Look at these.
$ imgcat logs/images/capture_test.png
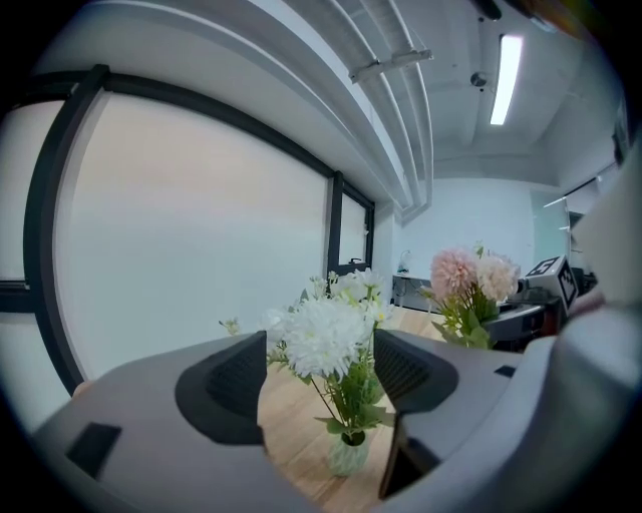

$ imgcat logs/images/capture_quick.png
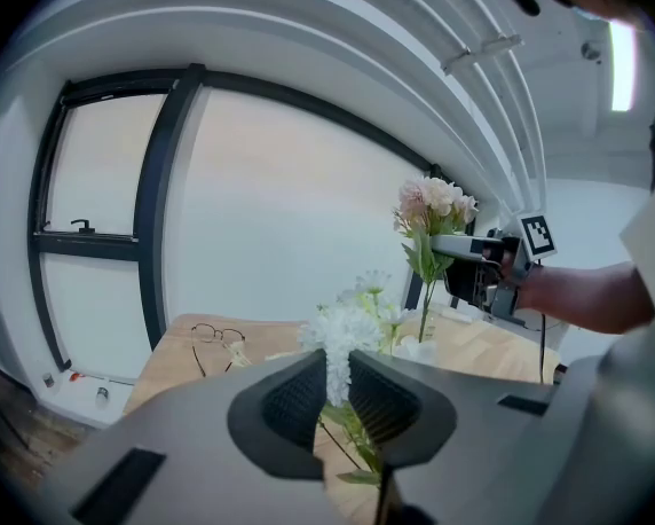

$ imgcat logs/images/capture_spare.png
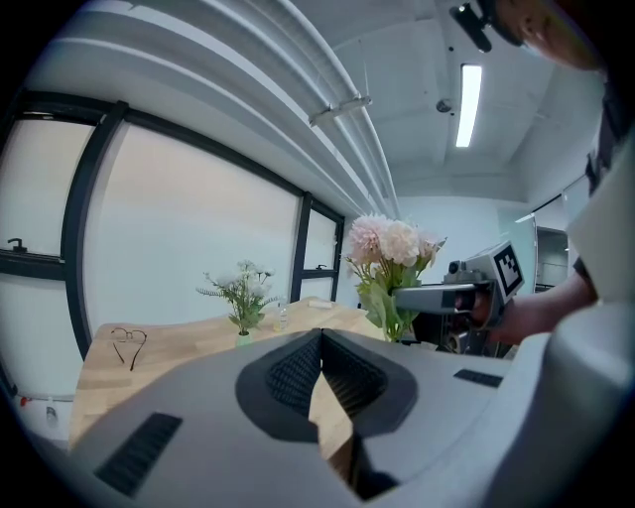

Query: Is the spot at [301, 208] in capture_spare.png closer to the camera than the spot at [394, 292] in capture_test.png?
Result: Yes
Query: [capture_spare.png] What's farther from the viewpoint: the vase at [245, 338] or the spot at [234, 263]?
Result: spot at [234, 263]
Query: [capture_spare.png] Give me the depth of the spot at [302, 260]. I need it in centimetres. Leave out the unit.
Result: 156.4
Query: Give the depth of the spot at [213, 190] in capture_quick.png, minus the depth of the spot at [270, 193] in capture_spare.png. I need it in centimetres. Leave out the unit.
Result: -56.9
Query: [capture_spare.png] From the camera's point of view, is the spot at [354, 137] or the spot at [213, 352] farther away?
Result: spot at [354, 137]
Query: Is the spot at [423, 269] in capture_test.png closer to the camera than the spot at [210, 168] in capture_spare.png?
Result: No
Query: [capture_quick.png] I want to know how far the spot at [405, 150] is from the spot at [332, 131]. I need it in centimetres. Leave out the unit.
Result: 54.2
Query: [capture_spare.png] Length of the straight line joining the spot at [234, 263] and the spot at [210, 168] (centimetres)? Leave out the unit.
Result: 71.2
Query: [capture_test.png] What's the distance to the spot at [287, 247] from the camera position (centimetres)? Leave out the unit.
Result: 98.5
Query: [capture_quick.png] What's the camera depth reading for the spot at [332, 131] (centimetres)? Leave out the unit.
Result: 86.6
